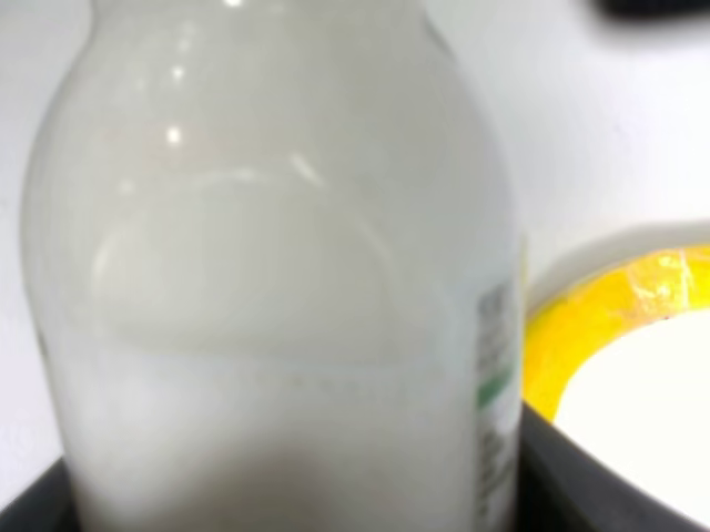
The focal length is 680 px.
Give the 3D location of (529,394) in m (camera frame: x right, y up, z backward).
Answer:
(0.070, -0.048, -0.285)

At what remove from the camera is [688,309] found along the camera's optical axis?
0.955 feet

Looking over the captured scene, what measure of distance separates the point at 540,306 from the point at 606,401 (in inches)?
2.36

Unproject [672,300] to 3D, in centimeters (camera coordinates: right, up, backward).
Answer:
(13.0, -0.9, -28.7)

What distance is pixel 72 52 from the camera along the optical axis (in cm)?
28.6

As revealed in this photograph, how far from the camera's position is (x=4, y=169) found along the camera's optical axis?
0.284m

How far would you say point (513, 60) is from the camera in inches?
11.77

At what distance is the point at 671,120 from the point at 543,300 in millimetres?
99

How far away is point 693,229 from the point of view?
0.316 m

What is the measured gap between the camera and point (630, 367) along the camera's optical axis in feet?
1.055

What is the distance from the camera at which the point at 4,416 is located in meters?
0.290

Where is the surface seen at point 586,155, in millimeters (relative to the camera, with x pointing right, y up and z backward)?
(101, 56, -307)

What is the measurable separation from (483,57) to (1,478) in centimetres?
27.3

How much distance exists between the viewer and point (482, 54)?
11.73 inches

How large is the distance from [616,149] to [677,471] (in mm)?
150

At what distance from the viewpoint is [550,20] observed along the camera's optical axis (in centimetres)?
29.8

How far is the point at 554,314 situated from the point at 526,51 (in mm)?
115

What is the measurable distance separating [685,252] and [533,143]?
3.11 inches
